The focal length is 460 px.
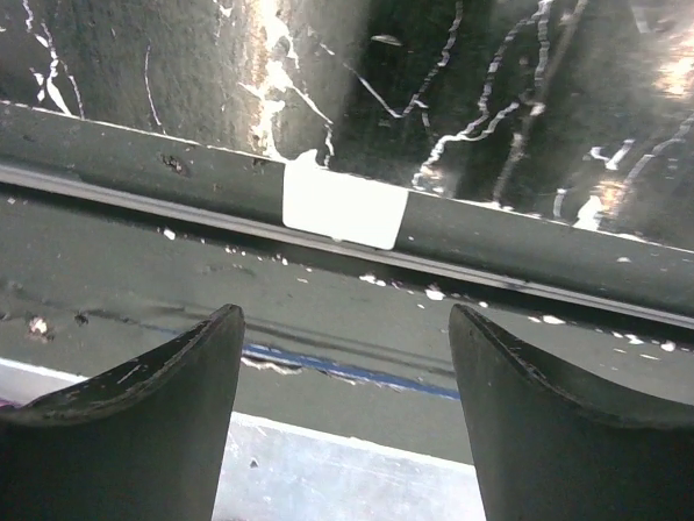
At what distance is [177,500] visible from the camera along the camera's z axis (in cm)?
9.4

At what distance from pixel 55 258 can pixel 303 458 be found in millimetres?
184

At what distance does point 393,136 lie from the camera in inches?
5.97

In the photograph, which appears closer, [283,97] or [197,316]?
[283,97]

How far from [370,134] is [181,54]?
66mm

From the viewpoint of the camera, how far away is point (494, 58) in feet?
0.433

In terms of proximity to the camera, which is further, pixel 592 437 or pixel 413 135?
pixel 413 135

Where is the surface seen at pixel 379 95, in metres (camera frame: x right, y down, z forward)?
(0.010, -0.052, 0.144)

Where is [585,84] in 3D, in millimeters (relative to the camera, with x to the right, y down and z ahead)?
(70, -52, 132)

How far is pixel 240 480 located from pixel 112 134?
252 mm

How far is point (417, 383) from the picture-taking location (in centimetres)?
22.5

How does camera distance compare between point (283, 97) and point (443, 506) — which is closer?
point (283, 97)

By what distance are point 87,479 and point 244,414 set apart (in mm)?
213

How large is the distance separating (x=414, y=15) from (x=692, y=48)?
7.7 cm

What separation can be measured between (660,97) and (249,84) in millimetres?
126

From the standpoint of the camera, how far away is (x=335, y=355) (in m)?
0.223

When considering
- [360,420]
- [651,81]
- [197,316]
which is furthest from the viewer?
[360,420]

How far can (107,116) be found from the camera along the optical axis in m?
0.164

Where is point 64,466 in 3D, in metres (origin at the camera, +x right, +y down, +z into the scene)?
(-0.036, 0.026, 0.058)

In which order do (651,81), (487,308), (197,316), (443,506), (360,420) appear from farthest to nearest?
(443,506) → (360,420) → (197,316) → (487,308) → (651,81)

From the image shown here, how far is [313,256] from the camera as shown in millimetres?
192

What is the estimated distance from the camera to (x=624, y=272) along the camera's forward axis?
0.573 ft

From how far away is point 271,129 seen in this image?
15.7 centimetres
